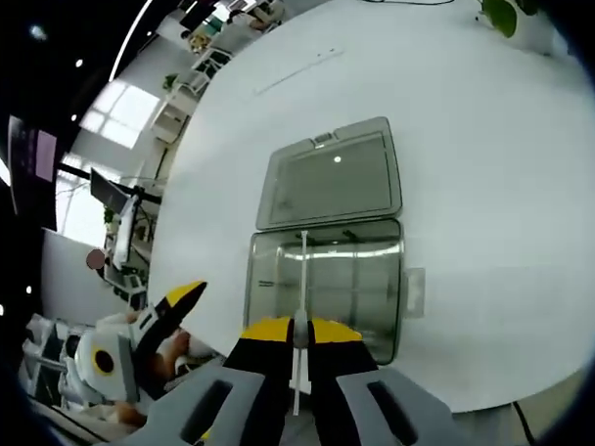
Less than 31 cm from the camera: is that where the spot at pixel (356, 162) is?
Yes.
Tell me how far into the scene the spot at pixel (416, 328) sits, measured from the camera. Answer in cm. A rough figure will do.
15 cm.
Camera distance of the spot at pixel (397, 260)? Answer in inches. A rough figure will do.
7 in.
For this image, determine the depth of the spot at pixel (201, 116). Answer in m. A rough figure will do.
0.70 m.
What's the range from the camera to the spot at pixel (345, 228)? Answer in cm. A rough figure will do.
18 cm.
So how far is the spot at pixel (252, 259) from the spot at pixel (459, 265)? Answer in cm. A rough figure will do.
21 cm.
